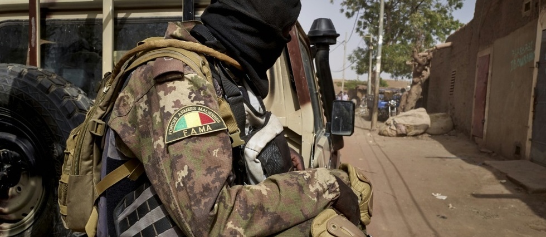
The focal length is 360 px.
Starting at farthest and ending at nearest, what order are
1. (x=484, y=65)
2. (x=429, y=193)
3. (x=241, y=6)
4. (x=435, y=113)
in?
(x=435, y=113), (x=484, y=65), (x=429, y=193), (x=241, y=6)

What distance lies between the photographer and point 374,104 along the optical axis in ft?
47.2

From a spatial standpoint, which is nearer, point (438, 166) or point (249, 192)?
point (249, 192)

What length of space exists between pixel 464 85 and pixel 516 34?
3.77 m

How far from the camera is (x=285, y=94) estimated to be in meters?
2.00

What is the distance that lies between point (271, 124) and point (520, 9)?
25.6 ft

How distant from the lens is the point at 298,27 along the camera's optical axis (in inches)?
90.9

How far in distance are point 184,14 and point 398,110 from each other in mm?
17340

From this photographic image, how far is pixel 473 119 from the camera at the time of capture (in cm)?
966

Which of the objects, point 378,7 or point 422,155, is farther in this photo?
point 378,7

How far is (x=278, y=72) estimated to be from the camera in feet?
6.55

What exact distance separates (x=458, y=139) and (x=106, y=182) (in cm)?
1099

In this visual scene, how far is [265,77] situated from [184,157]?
0.59 m

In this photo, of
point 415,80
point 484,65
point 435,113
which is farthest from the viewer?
point 415,80

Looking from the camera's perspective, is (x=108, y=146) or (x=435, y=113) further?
(x=435, y=113)

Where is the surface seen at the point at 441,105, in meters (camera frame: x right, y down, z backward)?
(6.28, -0.47, -13.47)

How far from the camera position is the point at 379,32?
14438 mm

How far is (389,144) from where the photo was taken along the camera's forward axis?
1055cm

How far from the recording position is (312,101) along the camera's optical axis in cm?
245

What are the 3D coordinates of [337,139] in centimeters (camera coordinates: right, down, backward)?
(52, 17, -293)

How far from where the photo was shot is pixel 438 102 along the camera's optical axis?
1388 cm

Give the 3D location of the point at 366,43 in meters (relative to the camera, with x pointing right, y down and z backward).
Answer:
(6.96, -5.56, -26.80)

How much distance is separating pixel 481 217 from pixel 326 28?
141 inches
